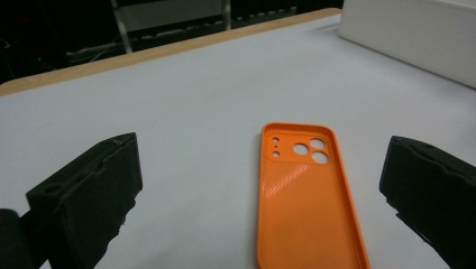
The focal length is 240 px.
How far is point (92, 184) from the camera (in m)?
0.061
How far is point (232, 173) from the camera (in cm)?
22.9
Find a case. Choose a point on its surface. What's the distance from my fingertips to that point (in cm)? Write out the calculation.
Where the fingertips would meet: pixel (258, 150), depth ≈ 11.4 cm
Case: pixel (305, 191), depth ≈ 21.2 cm
Ahead = object depth − fingertip depth = 21.2 − 11.4 = 9.8 cm
Right of the fingertips ≈ 5.0 cm
Down from the fingertips ≈ 4.2 cm
Total distance = √(ahead² + right² + down²) = √(9.8² + 5.0² + 4.2²) = 11.8 cm
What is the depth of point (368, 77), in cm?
36.2
